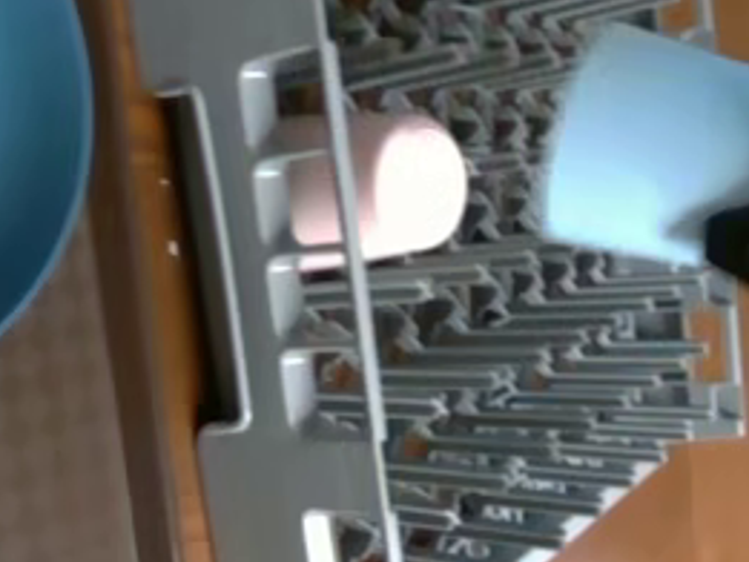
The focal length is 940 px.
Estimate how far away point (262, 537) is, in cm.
41.8
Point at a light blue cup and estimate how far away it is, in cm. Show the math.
Pixel: (695, 136)
Edges: (671, 263), (729, 62)
Apparent size = √((729 − 671)² + (263 − 62)²) = 209 px
True size ≈ 6.4 cm
Depth = focal length × true size / apparent size = 940 × 6.4 / 209 = 28.8 cm
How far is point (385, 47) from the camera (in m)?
0.516
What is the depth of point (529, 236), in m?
0.640
